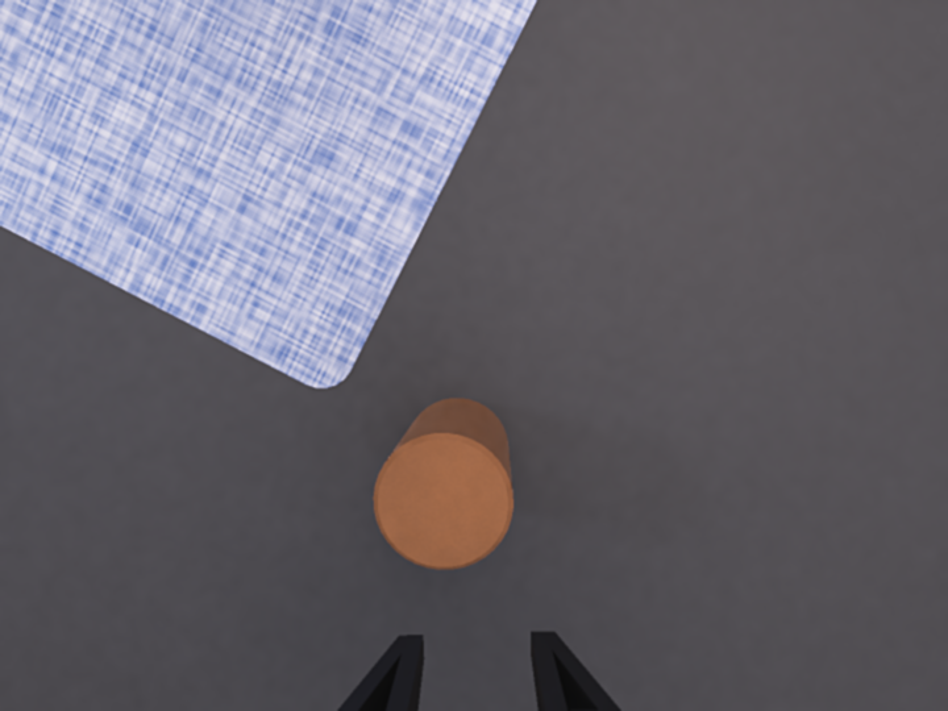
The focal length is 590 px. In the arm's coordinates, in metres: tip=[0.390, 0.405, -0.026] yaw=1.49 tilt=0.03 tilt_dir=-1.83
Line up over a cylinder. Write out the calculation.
Cylinder: pixel (447, 486)
Where the gripper would land: (483, 520)
Gap right in the image ~ -0.010 m
Gap up in the image ~ 0.009 m
Image right, in the arm's axes = (cos(yaw), sin(yaw)) = (cos(1.49), sin(1.49)) = (0.081, 0.997)
Image up, in the arm's axes = (-sin(yaw), cos(yaw)) = (-0.997, 0.081)
Move = gap right * image right + gap up * image up = -0.010 * (0.081, 0.997) + 0.009 * (-0.997, 0.081) = (-0.010, -0.009) m
Target = tip + move = (0.390, 0.405) + (-0.010, -0.009) = (0.380, 0.396) m
Length of the move = sqrt((-0.010)**2 + (-0.009)**2) = 0.013 m
Lined up before moving (within 0.02 m)? 0.013 < 0.02, so yes
